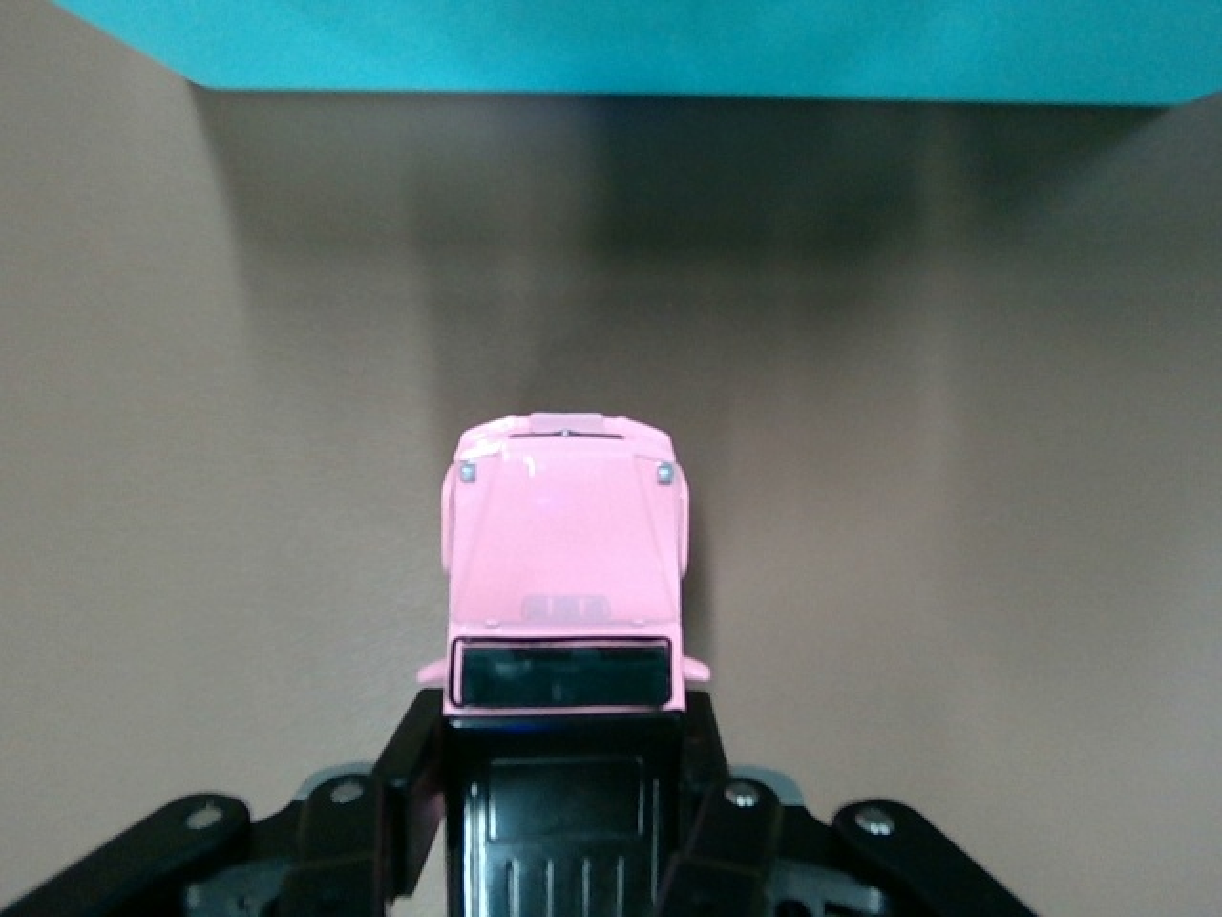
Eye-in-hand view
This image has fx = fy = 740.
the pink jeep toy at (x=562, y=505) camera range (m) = 0.146
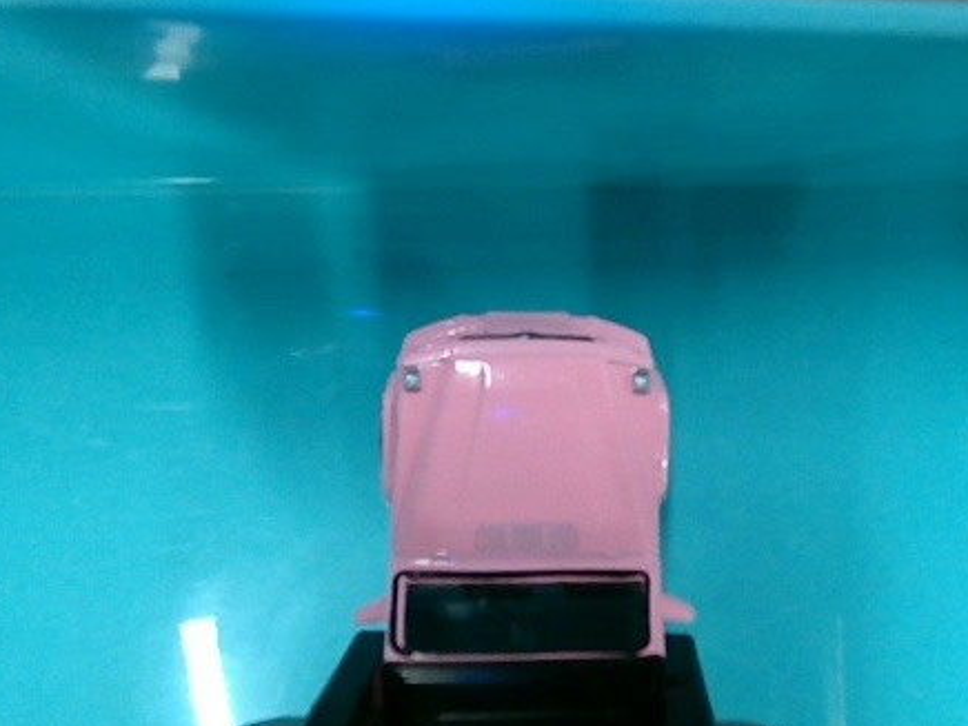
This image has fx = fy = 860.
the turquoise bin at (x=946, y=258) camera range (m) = 0.234
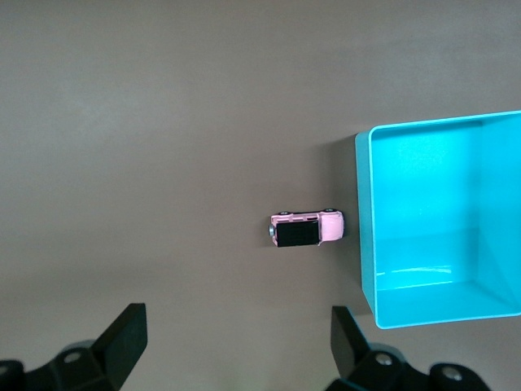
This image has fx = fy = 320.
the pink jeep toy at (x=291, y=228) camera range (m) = 0.530
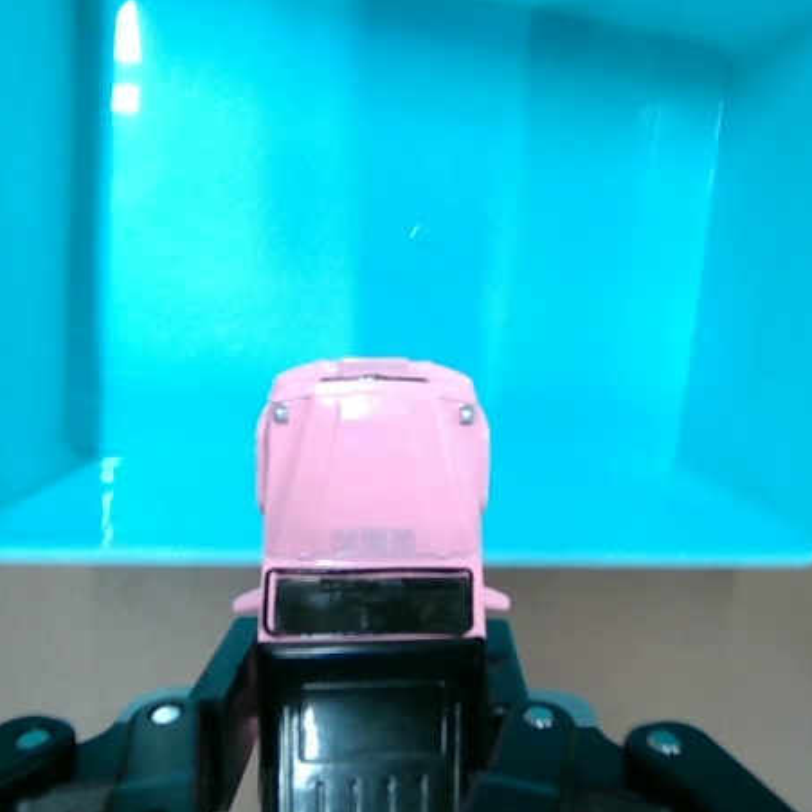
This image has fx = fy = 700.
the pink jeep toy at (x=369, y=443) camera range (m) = 0.146
